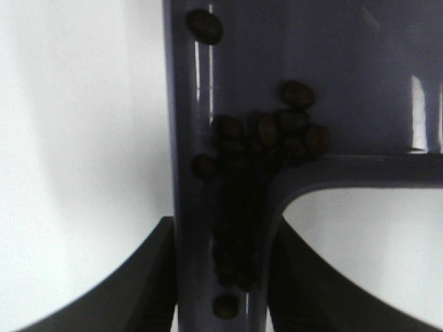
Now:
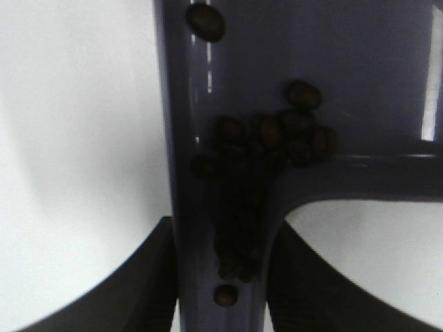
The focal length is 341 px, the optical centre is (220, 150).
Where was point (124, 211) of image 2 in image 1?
[131, 164]
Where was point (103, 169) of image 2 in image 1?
[115, 122]
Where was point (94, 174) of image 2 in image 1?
[107, 127]
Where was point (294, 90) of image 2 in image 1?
moved
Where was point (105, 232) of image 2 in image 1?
[112, 186]
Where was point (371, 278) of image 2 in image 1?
[352, 234]
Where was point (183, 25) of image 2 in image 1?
moved
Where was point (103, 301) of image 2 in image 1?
on the gripper
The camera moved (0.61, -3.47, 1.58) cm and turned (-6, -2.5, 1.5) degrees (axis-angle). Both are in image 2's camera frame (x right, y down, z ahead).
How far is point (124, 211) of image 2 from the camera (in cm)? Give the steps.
Match in image 1: (131, 164)
Lens distortion: small
With the camera's turn undone = (131, 164) rotated by (6, 2.5, -1.5) degrees = (147, 130)
Shift in y = 130 − 211 = -81 px
Pixels from centre = 130 − 150 = -20 px
Depth = (focal length × move down − pixels from centre × move ahead) / shift = (341 × (-3.47) − (-20) × 1.58) / (-81) = (-1183.27 − (-31.6)) / (-81) = -1151.67 / (-81) = 14.2 cm
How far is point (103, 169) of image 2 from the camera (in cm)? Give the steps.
Match in image 1: (115, 122)
Lens distortion: small
With the camera's turn undone = (115, 122) rotated by (6, 2.5, -1.5) degrees = (129, 89)
Shift in y = 89 − 169 = -80 px
Pixels from centre = 89 − 150 = -61 px
Depth = (focal length × move down − pixels from centre × move ahead) / shift = (341 × (-3.47) − (-61) × 1.58) / (-80) = (-1183.27 − (-96.38)) / (-80) = -1086.89 / (-80) = 13.6 cm
